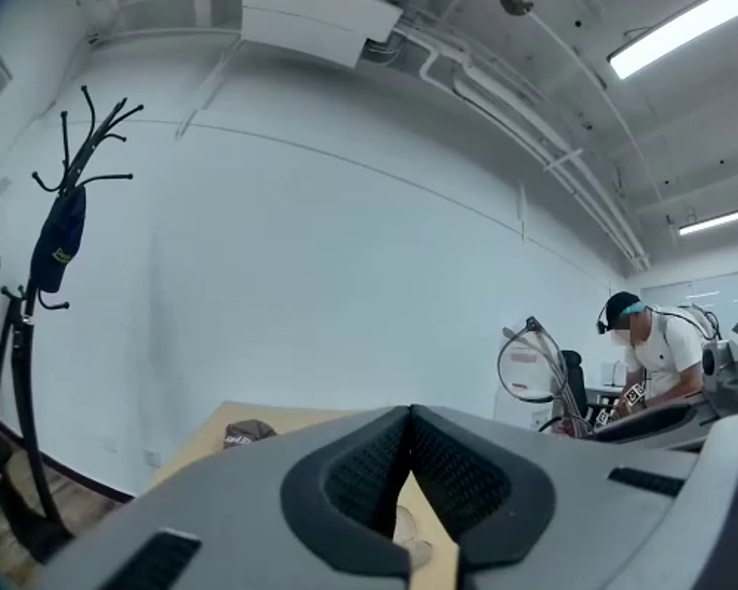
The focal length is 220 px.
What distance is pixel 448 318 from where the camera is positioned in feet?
4.918

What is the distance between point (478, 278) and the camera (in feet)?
5.394

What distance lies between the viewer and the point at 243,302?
3.765ft

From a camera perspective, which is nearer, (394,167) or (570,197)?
(394,167)

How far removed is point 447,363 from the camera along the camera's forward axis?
143.5 centimetres

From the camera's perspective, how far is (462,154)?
188.1cm

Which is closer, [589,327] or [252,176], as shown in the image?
[252,176]

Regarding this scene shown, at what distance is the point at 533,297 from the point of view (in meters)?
1.839

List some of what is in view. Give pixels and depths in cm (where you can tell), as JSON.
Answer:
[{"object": "glasses", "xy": [531, 364]}, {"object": "cap", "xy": [247, 433], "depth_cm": 55.7}]

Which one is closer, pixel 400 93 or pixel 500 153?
pixel 400 93

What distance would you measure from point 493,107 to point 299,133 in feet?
5.184

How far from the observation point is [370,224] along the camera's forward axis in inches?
57.07

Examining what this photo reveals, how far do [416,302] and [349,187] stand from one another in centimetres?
90.2

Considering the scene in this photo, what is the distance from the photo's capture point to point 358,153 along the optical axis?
1.520 m

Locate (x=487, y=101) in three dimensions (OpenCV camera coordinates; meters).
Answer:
(0.901, -1.636, 1.342)

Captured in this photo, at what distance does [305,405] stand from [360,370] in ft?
1.172

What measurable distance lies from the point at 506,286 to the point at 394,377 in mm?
1291

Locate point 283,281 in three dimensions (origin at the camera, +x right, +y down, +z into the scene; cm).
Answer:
(-47.3, -7.3, 122.8)
